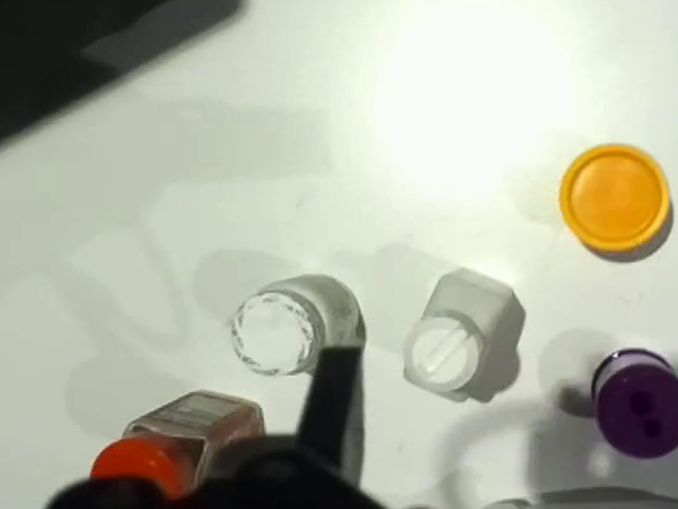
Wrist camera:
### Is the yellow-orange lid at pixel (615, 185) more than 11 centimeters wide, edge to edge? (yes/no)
No.

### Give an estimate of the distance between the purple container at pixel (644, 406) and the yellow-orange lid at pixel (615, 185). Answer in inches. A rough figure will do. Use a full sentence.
The Euclidean distance from the purple container at pixel (644, 406) to the yellow-orange lid at pixel (615, 185) measures 4 inches.

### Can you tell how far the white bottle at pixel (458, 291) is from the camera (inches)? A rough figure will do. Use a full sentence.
From the viewpoint of this photo, the white bottle at pixel (458, 291) is 18 inches away.

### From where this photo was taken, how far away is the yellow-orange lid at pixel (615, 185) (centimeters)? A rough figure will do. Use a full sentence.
In this image, the depth of the yellow-orange lid at pixel (615, 185) is roughly 42 centimeters.

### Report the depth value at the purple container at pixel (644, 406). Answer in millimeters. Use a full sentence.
The range from the camera to the purple container at pixel (644, 406) is 421 millimeters.

